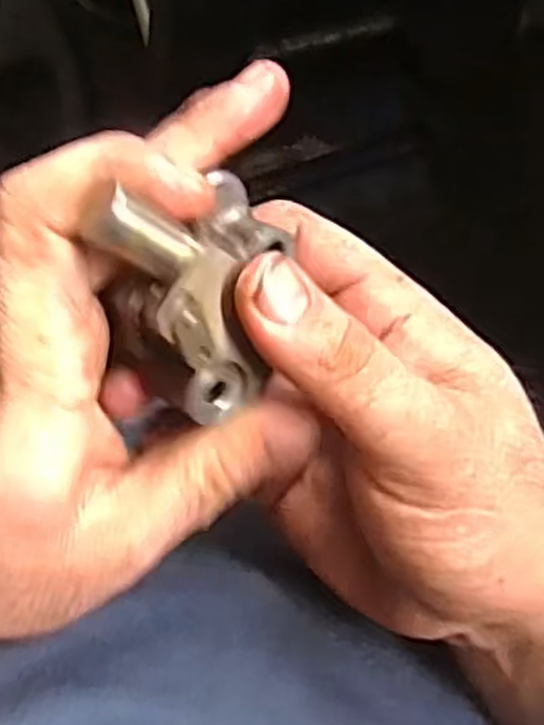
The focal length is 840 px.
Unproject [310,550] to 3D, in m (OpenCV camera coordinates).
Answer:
(0.011, 0.053, 0.252)

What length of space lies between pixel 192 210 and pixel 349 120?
90.4 centimetres

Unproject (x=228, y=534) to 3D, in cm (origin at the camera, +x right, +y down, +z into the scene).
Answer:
(-1.4, 5.2, 26.8)

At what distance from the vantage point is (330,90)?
3.343 feet

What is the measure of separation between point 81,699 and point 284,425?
0.087 m

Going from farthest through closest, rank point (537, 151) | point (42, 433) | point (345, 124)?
point (537, 151) > point (345, 124) > point (42, 433)

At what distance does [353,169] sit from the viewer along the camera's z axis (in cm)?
107.3

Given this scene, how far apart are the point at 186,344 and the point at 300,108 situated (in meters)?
0.896

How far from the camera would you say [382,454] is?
0.637 feet

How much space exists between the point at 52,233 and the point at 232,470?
7.1 centimetres

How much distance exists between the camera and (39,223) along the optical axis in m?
0.177

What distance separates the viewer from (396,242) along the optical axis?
1.152 meters

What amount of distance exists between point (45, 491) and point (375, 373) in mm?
77

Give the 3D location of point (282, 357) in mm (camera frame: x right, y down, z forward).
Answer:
(2, -1, 189)

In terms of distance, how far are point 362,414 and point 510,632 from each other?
8.1cm

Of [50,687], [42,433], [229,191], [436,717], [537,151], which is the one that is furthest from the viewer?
[537,151]

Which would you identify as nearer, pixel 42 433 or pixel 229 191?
pixel 42 433

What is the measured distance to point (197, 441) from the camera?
205mm

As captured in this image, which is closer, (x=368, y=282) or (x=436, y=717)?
(x=368, y=282)

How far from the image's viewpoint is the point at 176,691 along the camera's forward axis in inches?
8.97

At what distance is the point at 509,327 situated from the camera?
4.387ft

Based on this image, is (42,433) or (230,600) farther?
(230,600)

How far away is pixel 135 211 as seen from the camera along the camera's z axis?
0.176 meters
